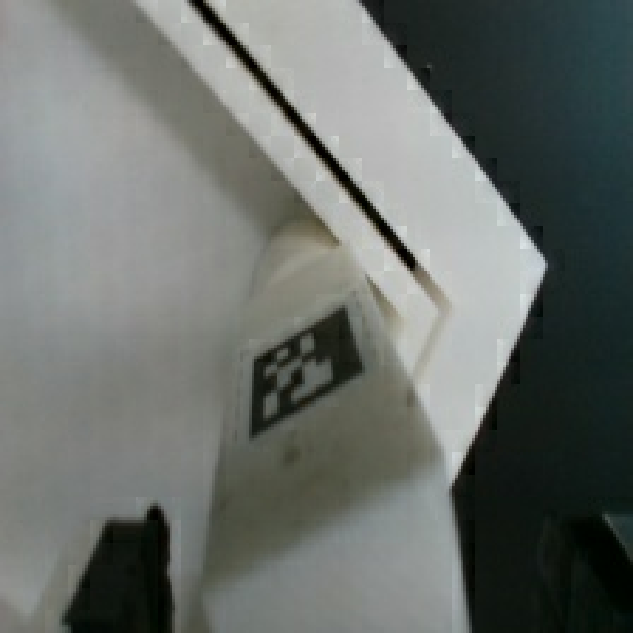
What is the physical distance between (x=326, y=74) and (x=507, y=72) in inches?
2.64

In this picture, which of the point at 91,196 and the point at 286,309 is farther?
the point at 91,196

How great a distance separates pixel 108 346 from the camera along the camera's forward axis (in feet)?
0.451

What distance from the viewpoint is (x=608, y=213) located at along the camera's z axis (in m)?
0.154

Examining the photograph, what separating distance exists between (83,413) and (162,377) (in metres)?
0.025

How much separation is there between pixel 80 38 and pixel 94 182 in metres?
0.022

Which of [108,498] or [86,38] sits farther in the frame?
[108,498]

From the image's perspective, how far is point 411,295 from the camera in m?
0.120

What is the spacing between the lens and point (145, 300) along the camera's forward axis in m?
0.136

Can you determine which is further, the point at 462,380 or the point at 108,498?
the point at 108,498

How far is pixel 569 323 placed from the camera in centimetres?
15.9

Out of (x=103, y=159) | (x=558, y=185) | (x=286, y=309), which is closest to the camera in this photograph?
(x=286, y=309)

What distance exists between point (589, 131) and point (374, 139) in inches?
3.30

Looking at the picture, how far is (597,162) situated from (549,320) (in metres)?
0.033

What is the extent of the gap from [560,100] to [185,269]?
0.405 ft

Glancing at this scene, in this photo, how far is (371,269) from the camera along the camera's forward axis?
11.8 cm

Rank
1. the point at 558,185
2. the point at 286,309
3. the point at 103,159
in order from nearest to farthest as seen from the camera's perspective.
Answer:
the point at 286,309, the point at 103,159, the point at 558,185

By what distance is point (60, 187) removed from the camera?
12.8 centimetres

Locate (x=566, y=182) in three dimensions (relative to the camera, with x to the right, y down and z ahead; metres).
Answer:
(0.082, -0.024, 0.150)

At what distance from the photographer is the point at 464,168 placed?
11.6cm

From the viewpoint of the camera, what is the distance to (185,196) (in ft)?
0.435

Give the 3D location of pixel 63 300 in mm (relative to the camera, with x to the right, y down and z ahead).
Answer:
(-77, -2, 134)

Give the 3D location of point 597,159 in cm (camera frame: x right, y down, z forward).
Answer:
(9.3, -2.9, 15.0)
